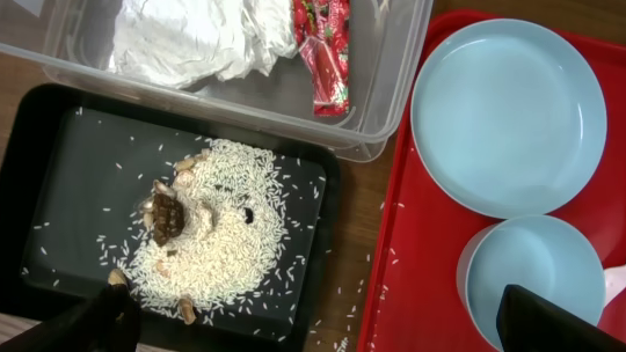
- Determine whether the point at [198, 21] is located at a distance greater than 790 millimeters from the camera. Write 1 for yes and 0 for no.
- 0
- the depth at the black tray at [64, 147]?
- 341 millimeters
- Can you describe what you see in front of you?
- I'm looking down at a wooden surface with a black tray holding a pile of white rice-like grains, a brown textured object and some small tan pieces. Above it is a clear plastic tub with crumpled white material and a shiny red wrapper, and on the right is a red tray with light blue dishes. Some of the grains have scattered outside the black tray.
- Tell me how far into the scene the spot at pixel [407, 19] sits, measured from the camera.
- 341 millimeters
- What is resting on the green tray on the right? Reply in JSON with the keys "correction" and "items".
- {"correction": "The tray on the right is red, not green.", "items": ["light blue plate", "light blue cup or bowl", "pale pink object, partly in view"]}
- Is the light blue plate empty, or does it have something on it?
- The light blue plate is empty.
